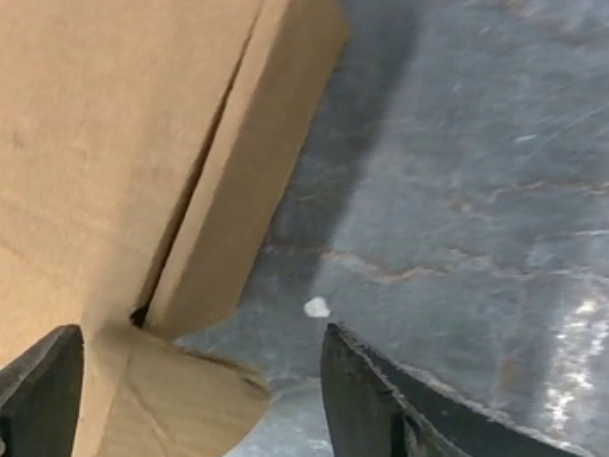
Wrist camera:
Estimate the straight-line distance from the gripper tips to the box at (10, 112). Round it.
~0.08m
